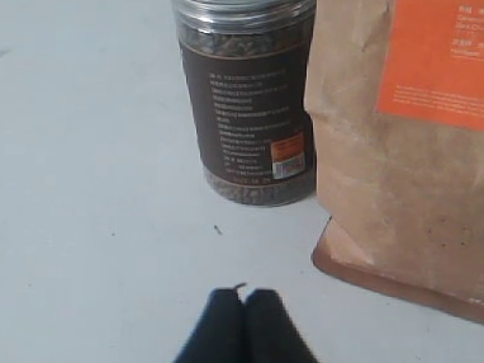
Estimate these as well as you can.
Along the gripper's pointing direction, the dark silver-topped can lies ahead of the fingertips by 16.8cm.
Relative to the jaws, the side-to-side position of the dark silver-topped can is 0.3cm right.
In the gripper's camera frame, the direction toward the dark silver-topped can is up.
